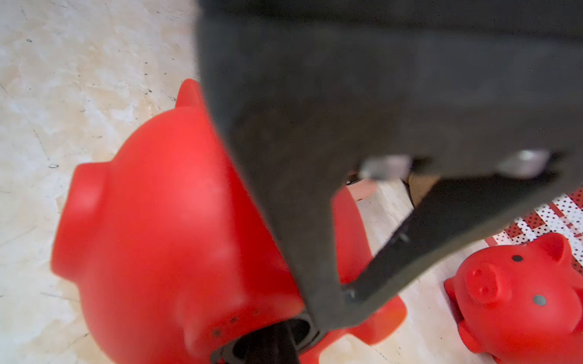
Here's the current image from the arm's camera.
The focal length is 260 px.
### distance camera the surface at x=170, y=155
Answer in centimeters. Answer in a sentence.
Looking through the camera, the surface at x=170, y=155 is about 6.6cm away.

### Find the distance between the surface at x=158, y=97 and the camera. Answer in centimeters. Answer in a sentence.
Seen from the camera, the surface at x=158, y=97 lies at a depth of 21.6cm.

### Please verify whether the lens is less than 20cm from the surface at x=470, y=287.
No

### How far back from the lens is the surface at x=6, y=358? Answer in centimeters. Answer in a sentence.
The distance between the lens and the surface at x=6, y=358 is 8.7cm.

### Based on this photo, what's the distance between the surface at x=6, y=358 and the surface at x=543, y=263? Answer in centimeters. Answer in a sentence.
Going straight from the surface at x=6, y=358 to the surface at x=543, y=263 covers 36.6cm.

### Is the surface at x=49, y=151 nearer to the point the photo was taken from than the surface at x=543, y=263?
Yes

